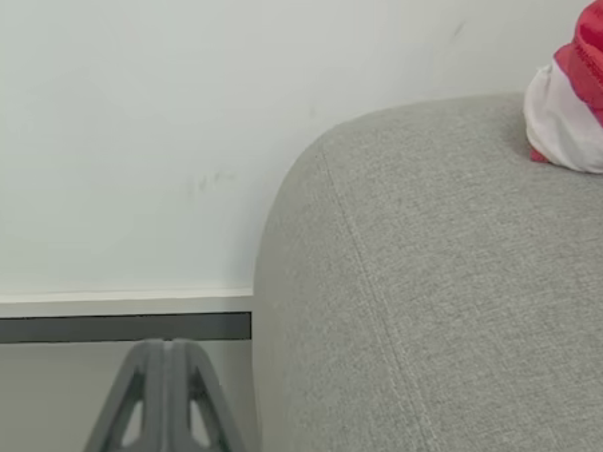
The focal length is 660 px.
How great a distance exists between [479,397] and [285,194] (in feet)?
0.858

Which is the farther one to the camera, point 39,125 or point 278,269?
point 39,125

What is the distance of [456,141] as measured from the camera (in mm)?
423

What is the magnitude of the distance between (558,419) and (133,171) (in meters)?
0.503

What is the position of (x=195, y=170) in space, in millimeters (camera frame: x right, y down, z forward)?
(-108, -57, 660)

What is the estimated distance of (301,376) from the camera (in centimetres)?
34.5

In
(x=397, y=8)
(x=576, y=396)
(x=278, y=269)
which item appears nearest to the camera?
(x=576, y=396)

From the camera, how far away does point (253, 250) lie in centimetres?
71.9

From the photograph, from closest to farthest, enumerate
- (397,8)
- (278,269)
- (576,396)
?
(576,396) → (278,269) → (397,8)

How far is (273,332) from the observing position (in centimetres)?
41.6

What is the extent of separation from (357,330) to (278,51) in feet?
1.189

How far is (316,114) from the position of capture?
650 millimetres

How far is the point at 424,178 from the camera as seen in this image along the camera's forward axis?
392 mm

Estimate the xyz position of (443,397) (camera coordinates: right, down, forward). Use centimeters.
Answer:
(5.5, 6.8, 26.3)

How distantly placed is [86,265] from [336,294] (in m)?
0.432

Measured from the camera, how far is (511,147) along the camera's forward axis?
40.7cm

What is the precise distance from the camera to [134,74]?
60.3cm

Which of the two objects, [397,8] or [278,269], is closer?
[278,269]

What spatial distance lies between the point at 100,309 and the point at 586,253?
543mm

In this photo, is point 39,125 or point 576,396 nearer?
point 576,396

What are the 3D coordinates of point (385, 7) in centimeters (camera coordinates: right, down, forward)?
(6.7, -18.6, 60.9)

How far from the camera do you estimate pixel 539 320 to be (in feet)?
0.926

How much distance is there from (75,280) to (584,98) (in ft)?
1.767
